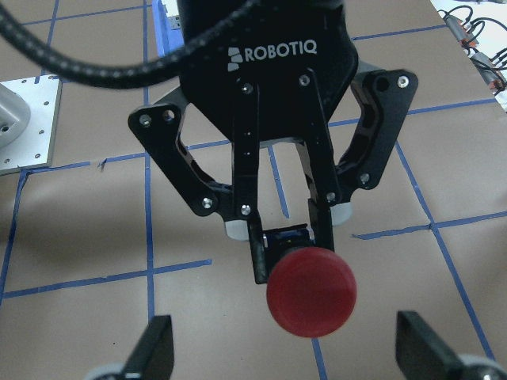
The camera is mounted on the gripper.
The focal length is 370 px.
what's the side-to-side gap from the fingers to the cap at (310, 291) 0.013 m to the right
